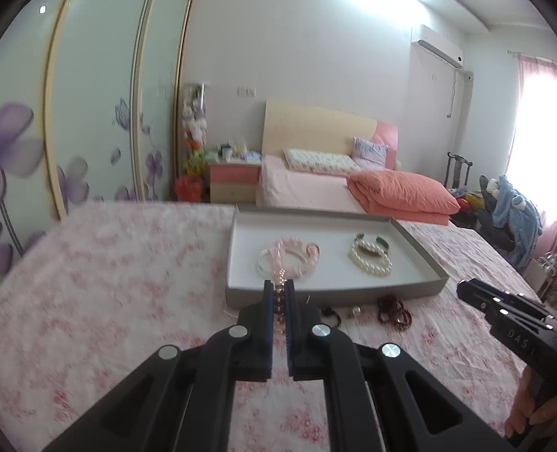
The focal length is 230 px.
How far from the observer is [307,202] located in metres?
1.310

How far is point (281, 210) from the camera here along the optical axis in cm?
41.5

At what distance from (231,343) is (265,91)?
2.294 meters

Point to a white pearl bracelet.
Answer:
(370,259)

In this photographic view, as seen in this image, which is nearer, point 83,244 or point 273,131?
point 83,244

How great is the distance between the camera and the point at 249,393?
0.156 metres

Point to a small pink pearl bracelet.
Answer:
[279, 283]

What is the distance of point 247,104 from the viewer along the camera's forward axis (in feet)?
6.457

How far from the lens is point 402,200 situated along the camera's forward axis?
1165 millimetres

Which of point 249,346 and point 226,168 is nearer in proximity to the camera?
point 249,346

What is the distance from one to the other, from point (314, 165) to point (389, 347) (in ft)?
6.084

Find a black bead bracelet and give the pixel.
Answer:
(331, 314)

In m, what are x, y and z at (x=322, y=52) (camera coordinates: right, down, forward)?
(0.438, -1.748, 1.752)

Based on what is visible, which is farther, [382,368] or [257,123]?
[257,123]

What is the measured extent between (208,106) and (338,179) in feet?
4.658

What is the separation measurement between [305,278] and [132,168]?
1480 millimetres

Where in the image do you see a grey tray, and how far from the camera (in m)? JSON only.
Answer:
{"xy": [420, 290], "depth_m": 0.266}

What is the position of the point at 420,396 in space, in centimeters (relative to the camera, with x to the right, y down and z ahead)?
(4.2, 5.0, 4.2)

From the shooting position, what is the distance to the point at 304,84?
1.920 meters

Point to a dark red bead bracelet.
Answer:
(394, 312)

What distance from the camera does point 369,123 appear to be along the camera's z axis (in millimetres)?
2099

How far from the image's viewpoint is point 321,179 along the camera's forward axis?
1.718 metres
